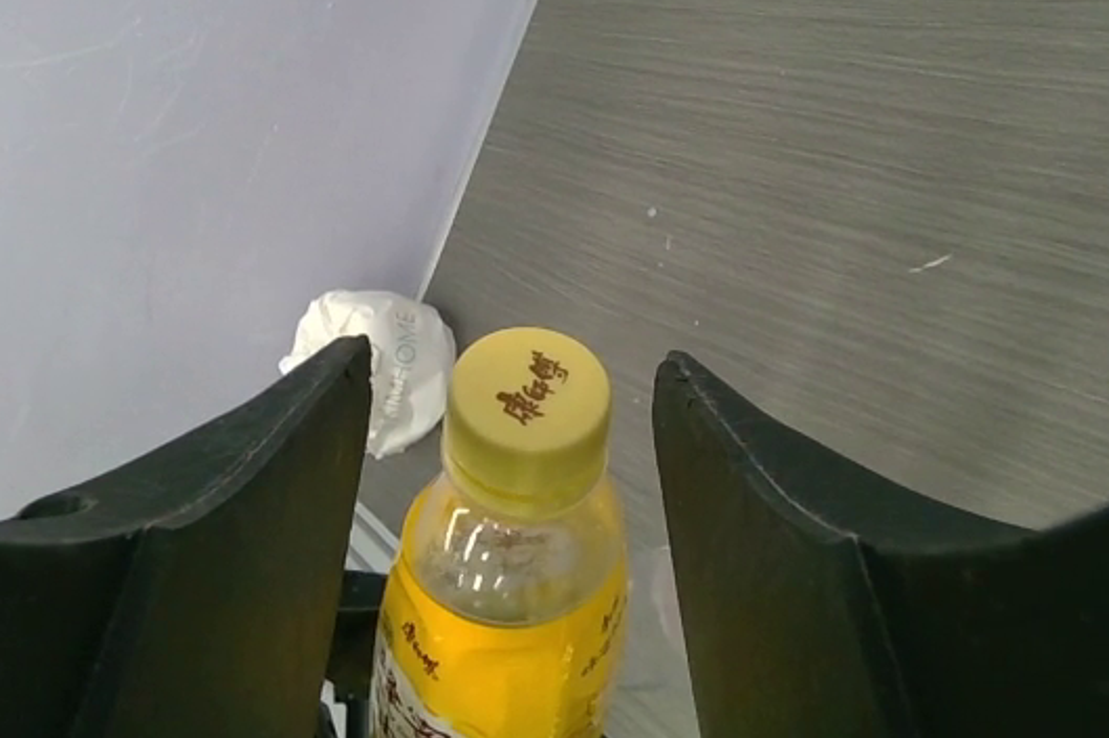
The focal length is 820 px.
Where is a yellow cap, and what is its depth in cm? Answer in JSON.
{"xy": [531, 393], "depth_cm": 14.8}
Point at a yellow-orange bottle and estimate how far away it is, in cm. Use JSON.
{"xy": [499, 644], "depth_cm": 16.6}
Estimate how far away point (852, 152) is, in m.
0.532
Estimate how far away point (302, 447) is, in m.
0.106
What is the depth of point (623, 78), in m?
0.679
